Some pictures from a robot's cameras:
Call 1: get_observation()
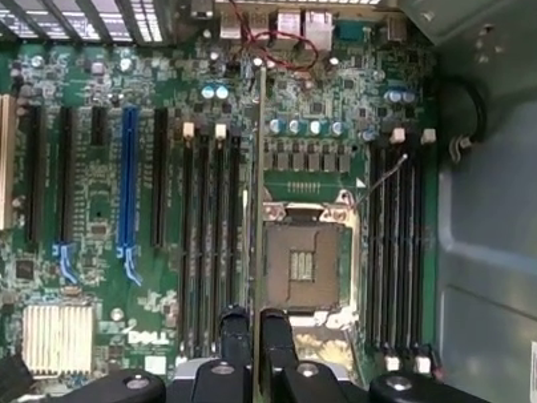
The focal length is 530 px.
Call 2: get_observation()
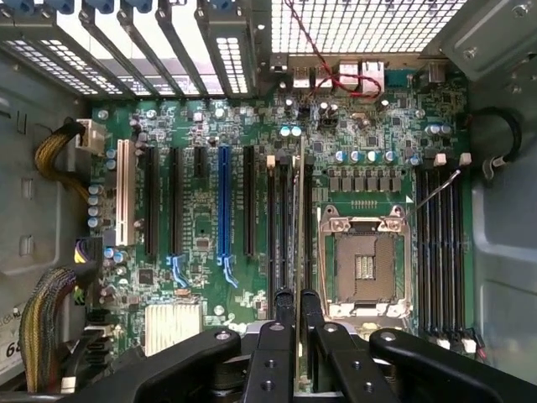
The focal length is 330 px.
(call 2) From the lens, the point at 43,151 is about 212 millimetres away.
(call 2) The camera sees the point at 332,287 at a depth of 273 millimetres.
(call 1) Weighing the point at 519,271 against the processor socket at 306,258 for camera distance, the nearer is the point at 519,271.
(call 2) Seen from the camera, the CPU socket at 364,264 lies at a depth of 274 millimetres.
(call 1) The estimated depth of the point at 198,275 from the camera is 345 millimetres.
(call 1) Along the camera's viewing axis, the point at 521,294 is 280 millimetres out.
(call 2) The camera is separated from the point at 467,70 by 230 millimetres.
